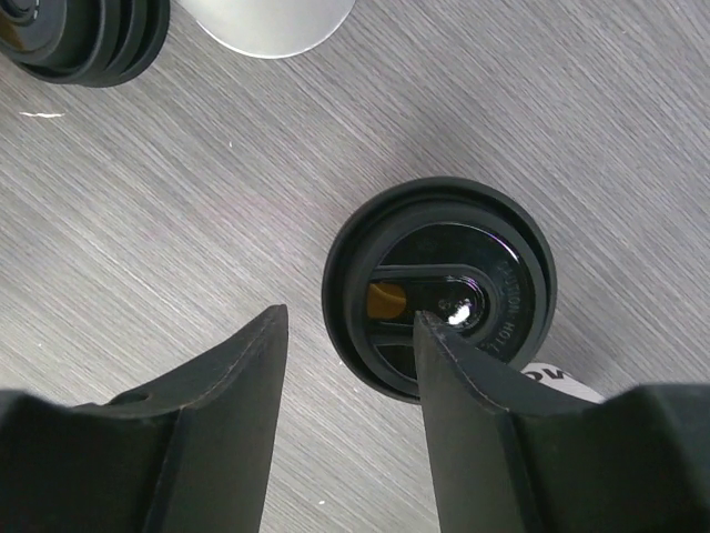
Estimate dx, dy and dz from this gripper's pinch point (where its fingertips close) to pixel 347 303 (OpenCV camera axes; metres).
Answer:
(0.000, -0.005, 0.004)

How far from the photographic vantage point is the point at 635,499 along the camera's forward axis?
0.038m

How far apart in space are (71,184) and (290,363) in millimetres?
175

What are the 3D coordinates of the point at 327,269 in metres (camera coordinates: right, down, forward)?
(-0.011, 0.001, 0.160)

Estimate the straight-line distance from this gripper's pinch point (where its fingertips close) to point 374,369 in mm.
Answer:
23

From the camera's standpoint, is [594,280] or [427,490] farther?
[427,490]

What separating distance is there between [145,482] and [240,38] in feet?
0.790

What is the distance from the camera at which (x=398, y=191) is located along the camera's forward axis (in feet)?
0.509

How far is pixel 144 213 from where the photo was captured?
0.878 ft

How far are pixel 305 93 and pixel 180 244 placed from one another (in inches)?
4.73

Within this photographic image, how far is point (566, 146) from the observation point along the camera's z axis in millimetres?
257

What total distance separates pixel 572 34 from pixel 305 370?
0.258m

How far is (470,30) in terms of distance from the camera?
0.245 metres

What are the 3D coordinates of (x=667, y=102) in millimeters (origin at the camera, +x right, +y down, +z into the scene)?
(182, -96, 252)

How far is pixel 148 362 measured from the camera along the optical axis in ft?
0.945

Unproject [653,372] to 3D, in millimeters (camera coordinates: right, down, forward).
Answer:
(199, 71, 287)

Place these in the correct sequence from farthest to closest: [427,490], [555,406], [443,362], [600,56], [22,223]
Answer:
1. [427,490]
2. [22,223]
3. [600,56]
4. [443,362]
5. [555,406]

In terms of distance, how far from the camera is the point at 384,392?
0.541 ft

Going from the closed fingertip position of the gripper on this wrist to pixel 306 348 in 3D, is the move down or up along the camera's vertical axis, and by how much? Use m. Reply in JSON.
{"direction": "down", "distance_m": 0.036}

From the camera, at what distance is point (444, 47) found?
24.7cm

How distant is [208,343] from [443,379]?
8.71 inches

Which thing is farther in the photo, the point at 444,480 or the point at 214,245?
the point at 214,245

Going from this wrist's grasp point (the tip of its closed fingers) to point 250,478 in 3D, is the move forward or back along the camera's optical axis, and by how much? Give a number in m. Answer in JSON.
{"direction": "back", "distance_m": 0.050}

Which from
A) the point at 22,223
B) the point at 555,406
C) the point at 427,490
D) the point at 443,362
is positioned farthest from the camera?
the point at 427,490

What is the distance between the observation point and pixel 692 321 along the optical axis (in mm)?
279

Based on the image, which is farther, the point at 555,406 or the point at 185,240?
the point at 185,240

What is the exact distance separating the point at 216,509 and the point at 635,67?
298mm
